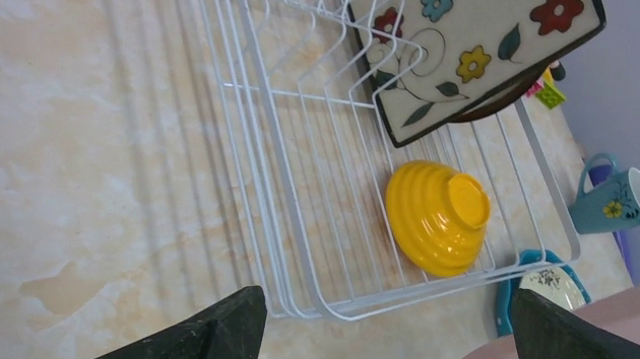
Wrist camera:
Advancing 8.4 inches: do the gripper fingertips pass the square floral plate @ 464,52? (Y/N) N
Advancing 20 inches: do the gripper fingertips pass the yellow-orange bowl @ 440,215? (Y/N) Y
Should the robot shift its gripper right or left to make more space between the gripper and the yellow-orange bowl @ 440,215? left
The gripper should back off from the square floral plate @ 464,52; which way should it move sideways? left
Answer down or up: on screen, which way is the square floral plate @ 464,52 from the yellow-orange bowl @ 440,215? up
